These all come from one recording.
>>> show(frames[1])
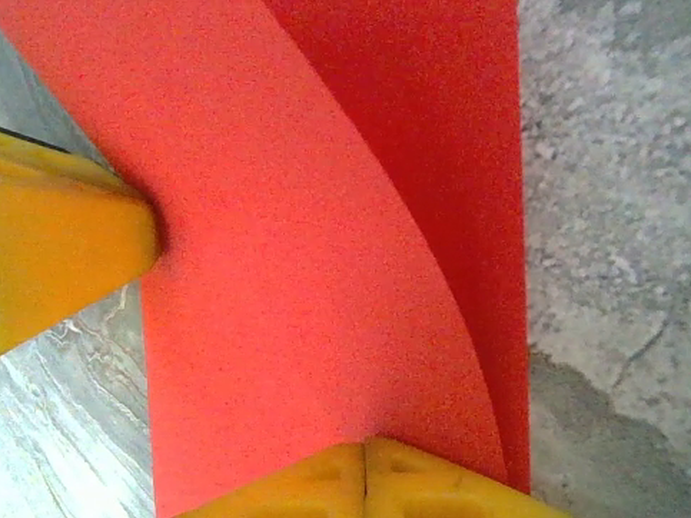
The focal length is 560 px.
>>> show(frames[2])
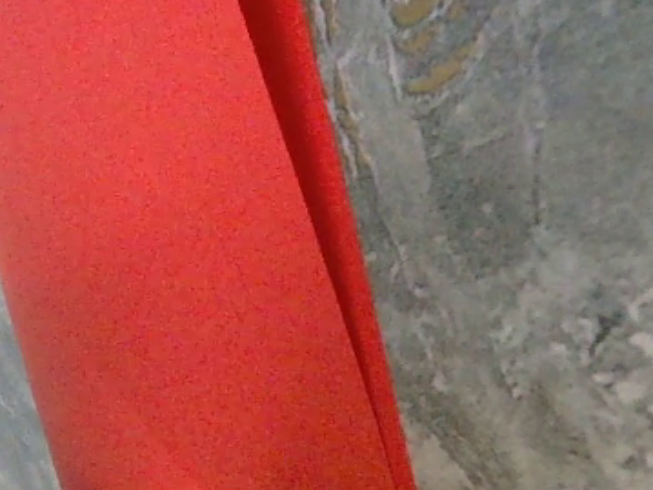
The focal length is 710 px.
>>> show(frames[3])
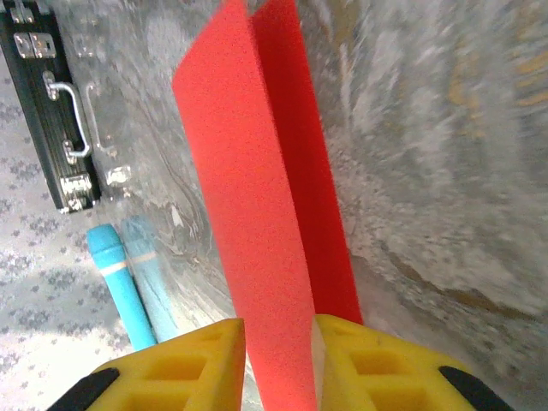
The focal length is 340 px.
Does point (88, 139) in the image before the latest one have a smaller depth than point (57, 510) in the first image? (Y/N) Y
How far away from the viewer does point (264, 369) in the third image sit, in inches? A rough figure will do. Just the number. 7
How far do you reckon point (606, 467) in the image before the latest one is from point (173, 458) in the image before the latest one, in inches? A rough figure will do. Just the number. 3
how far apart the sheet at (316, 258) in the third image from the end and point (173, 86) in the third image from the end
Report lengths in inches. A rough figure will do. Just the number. 2
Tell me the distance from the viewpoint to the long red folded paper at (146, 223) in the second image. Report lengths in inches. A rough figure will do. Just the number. 4
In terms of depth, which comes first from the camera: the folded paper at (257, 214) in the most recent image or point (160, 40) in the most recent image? folded paper at (257, 214) in the most recent image
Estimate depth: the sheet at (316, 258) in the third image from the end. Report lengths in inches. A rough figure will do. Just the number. 4
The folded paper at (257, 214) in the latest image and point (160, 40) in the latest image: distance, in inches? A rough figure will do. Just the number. 5
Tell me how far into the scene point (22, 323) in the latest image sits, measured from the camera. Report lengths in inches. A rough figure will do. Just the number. 25
